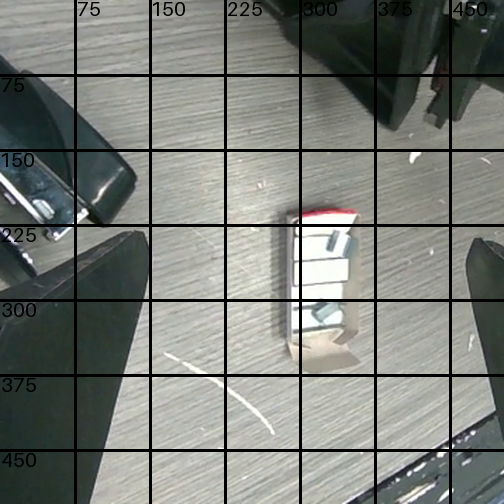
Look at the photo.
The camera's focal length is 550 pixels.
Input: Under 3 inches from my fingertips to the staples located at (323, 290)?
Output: no
